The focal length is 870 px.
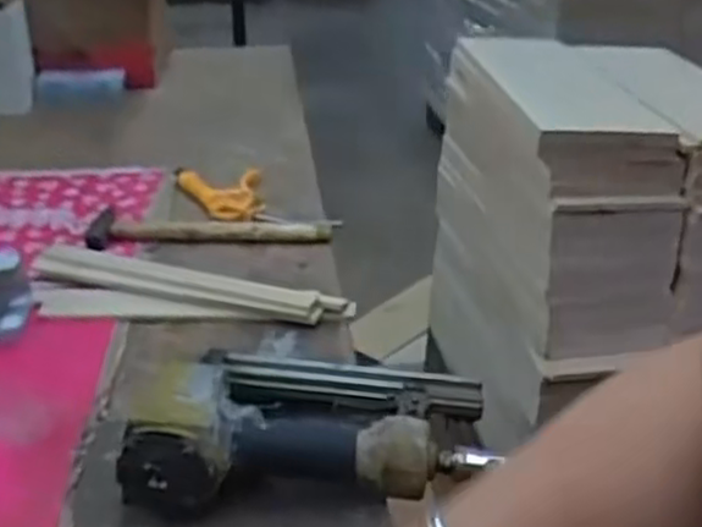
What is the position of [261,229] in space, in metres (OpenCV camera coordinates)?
(-0.093, -0.036, 0.914)

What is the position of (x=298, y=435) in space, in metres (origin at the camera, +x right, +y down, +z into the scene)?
(-0.034, 0.112, 0.572)

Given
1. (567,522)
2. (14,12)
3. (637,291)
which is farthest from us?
(14,12)

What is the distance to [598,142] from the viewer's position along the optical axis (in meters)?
0.59

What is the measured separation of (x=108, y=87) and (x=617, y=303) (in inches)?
37.29

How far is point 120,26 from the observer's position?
1.34 metres

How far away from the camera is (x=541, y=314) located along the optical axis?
654mm

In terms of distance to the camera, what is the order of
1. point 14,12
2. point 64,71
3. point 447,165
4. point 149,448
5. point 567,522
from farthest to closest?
point 64,71, point 14,12, point 447,165, point 149,448, point 567,522

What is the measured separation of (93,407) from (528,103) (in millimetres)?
532

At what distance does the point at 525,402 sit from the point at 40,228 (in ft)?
1.80

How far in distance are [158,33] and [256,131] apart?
336 millimetres

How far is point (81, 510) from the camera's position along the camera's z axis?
0.57m

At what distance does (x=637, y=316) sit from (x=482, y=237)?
0.547ft

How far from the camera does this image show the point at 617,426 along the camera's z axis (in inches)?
14.29

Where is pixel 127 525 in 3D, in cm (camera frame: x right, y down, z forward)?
(-14.2, 16.6, 56.0)

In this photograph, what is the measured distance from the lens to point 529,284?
672 millimetres

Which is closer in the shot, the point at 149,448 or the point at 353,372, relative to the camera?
the point at 149,448

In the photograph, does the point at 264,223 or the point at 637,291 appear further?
the point at 264,223

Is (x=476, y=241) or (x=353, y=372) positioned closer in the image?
(x=353, y=372)

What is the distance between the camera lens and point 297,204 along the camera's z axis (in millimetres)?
1023

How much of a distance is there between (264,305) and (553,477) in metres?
0.44

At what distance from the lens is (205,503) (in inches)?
21.77

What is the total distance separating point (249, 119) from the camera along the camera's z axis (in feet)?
3.80
